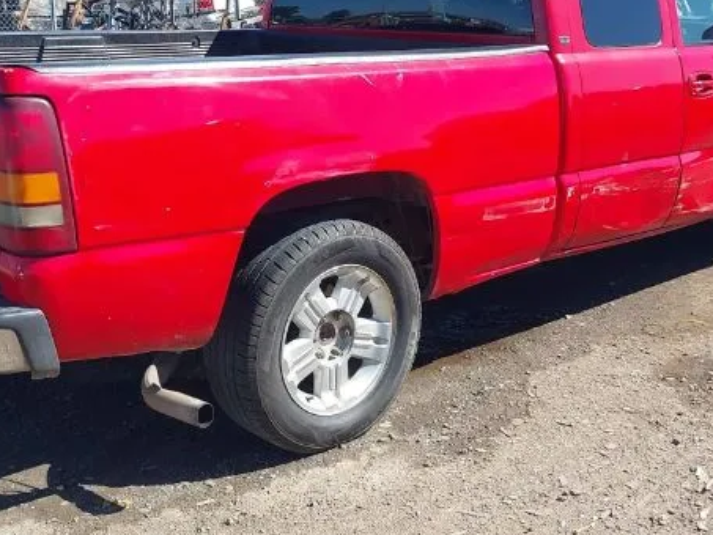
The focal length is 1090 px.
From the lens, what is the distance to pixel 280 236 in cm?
373

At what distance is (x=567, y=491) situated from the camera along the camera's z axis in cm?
371

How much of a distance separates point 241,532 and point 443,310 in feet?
7.47

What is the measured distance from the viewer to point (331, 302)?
3.84m

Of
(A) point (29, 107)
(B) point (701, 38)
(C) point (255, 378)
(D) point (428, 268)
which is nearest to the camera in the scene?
(A) point (29, 107)

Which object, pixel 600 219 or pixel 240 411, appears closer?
pixel 240 411

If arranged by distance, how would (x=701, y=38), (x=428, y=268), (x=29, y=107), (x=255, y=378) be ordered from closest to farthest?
(x=29, y=107)
(x=255, y=378)
(x=428, y=268)
(x=701, y=38)

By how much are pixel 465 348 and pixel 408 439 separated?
988 mm

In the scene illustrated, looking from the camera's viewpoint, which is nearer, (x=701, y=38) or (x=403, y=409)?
(x=403, y=409)

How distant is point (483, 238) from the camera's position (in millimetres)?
4249

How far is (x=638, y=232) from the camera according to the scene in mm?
5021

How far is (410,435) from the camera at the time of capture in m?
4.13

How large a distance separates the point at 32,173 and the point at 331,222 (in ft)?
3.70

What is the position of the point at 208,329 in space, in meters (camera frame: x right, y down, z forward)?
(-0.48, 0.20, 3.51)

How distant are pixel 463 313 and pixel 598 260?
130 cm

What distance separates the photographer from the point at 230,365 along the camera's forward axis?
142 inches

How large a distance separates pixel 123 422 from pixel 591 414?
5.95 feet

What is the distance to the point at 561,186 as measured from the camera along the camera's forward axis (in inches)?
176

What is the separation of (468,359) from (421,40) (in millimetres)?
1428

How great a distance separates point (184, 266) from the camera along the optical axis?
11.0 feet

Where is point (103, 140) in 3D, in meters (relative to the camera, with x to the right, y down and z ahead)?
(-0.73, -0.36, 3.09)

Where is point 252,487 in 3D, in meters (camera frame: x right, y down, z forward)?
(-0.35, 0.74, 3.75)
